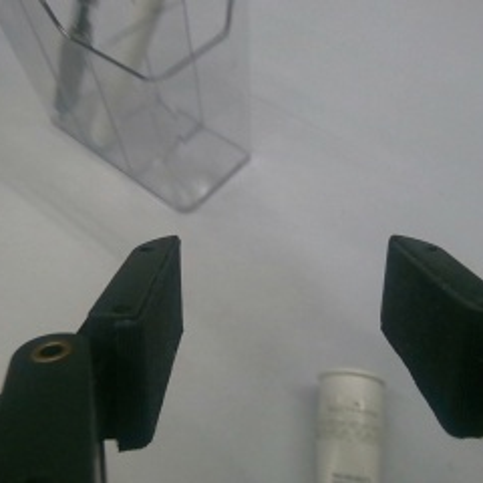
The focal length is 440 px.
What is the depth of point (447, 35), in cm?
32.4
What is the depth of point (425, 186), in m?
0.245
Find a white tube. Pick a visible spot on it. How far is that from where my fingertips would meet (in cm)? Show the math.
Where the fingertips would meet: at (272, 266), depth ~ 11.2 cm
White tube: at (349, 439), depth ~ 15.3 cm
Forward = object depth - fingertip depth = 15.3 - 11.2 = 4.1 cm
Right of the fingertips ~ 3.0 cm
Down from the fingertips ~ 6.3 cm
Total distance = sqrt(forward**2 + right**2 + down**2) = sqrt(4.1**2 + 3.0**2 + 6.3**2) = 8.1 cm
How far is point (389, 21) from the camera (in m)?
0.336
